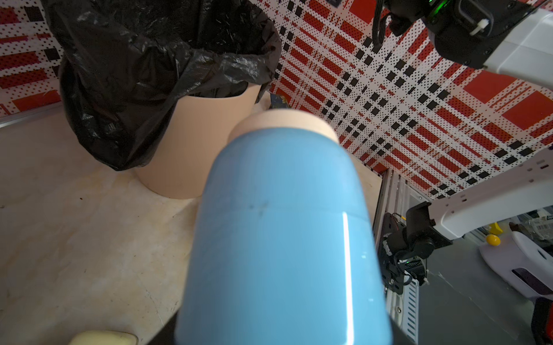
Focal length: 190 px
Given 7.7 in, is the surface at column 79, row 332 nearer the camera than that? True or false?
False
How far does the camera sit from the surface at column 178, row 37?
Roughly 33.0 cm from the viewpoint.
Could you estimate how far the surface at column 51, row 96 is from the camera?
Close to 42.1 cm.
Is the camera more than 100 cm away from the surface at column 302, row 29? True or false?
False
